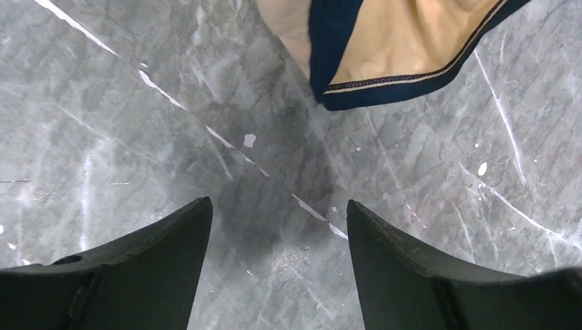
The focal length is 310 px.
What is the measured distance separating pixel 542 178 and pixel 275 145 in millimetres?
174

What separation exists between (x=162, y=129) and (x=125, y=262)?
0.315 ft

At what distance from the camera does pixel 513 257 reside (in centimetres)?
19.9

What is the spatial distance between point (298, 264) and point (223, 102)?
0.098 metres

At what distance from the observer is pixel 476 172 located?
0.617 ft

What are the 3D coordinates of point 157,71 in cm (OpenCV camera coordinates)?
(-6.6, -4.6, 15.2)

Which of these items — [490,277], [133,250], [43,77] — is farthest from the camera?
[43,77]

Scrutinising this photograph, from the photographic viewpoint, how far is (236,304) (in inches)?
6.75

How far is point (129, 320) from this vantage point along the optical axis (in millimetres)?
74

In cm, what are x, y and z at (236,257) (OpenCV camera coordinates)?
(-3.0, 5.1, 16.9)

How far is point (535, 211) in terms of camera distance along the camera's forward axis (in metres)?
0.198

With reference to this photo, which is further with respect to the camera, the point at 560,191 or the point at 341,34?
the point at 560,191

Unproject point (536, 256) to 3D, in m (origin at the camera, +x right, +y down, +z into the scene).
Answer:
(0.164, 0.061, 0.202)

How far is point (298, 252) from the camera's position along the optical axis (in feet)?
0.572

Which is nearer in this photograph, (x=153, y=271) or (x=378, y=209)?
(x=153, y=271)

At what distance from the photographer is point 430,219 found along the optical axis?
7.33 inches

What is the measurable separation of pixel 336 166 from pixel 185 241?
0.092m

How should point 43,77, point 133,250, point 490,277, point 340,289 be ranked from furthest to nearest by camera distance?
point 340,289 > point 43,77 > point 133,250 > point 490,277

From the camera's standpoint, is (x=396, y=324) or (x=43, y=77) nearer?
(x=396, y=324)

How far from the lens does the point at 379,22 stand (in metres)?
0.161

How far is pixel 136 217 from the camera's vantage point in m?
0.158

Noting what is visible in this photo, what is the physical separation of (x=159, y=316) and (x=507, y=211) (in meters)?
0.206

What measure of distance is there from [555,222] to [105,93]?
0.919ft
